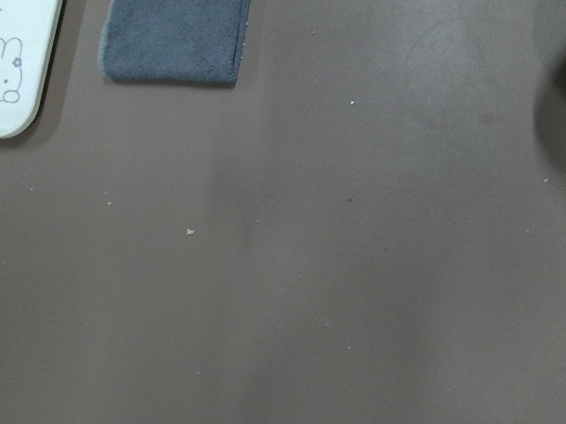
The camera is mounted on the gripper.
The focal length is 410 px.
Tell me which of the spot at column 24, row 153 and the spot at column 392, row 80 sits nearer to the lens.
Checking the spot at column 24, row 153 against the spot at column 392, row 80, the one with less depth is the spot at column 392, row 80.
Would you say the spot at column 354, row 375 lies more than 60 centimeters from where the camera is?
no
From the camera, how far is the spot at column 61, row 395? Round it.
The image puts the spot at column 61, row 395 at a depth of 33 centimeters.
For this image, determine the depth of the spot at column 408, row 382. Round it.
The distance from the camera to the spot at column 408, row 382 is 28 centimeters.
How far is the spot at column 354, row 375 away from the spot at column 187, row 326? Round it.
From the spot at column 354, row 375 to the spot at column 187, row 326 it is 13 centimeters.
